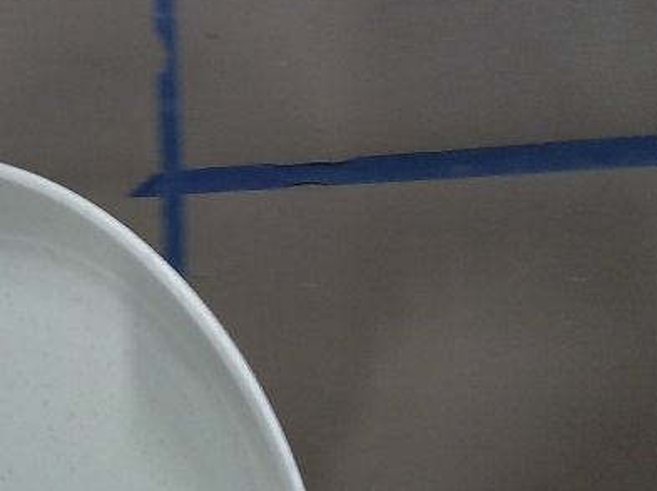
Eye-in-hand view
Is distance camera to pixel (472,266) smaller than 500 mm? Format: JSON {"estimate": true}
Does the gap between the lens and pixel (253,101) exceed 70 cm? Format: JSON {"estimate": false}
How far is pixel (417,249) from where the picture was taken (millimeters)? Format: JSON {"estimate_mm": 280}
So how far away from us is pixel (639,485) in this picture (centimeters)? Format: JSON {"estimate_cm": 26.1}
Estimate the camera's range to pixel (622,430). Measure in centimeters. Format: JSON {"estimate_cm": 26.2}
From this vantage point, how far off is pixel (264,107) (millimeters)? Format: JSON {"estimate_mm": 296}
